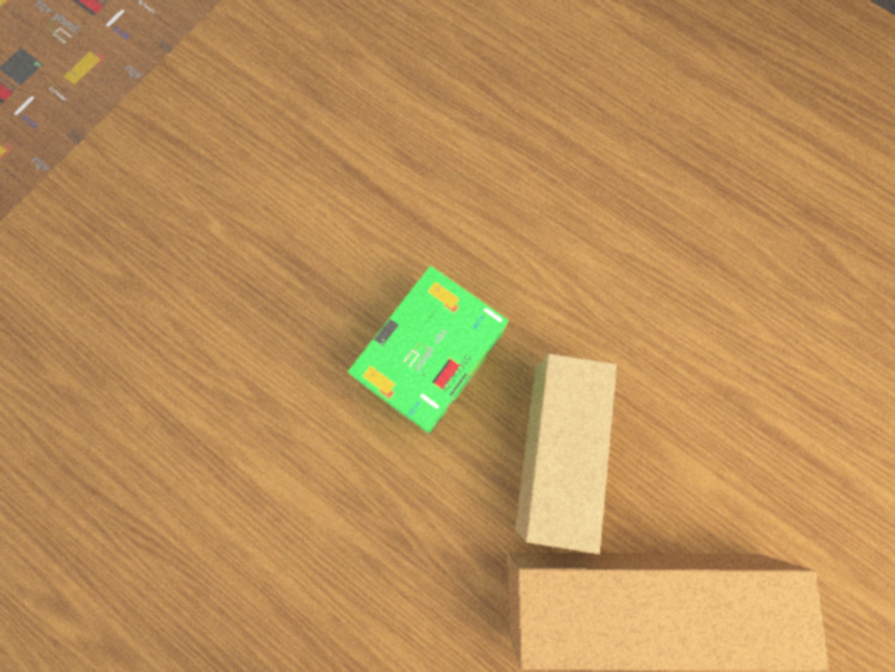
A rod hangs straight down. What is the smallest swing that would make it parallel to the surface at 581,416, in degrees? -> About 90 degrees.
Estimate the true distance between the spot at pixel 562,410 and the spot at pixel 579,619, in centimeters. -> About 13.2 centimeters.
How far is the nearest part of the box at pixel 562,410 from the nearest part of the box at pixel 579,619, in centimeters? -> About 0.9 centimeters.
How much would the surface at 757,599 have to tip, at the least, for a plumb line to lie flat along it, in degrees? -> About 90 degrees.
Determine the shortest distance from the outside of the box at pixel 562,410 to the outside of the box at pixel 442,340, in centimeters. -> About 3.7 centimeters.
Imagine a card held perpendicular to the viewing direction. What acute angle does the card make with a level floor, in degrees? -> About 13 degrees.
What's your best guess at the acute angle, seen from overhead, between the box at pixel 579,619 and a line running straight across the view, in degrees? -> About 0 degrees.
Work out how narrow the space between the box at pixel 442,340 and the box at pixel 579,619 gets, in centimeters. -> About 10.7 centimeters.
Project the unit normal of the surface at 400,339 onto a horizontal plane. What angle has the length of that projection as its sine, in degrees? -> About 0 degrees.
